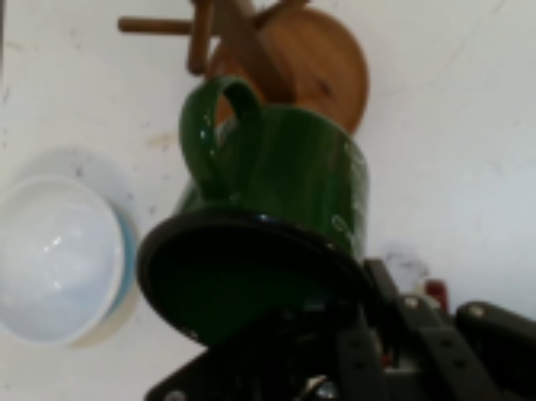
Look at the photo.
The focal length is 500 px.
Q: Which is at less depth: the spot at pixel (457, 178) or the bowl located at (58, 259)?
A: the spot at pixel (457, 178)
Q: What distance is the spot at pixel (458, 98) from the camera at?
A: around 415 millimetres
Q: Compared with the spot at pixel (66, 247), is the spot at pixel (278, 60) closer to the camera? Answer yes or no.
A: yes
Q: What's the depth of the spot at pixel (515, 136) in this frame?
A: around 400 millimetres
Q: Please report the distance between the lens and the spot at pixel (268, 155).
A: around 169 millimetres
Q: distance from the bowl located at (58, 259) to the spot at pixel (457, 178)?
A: around 365 millimetres
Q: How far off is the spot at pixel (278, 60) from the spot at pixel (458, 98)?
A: around 153 millimetres
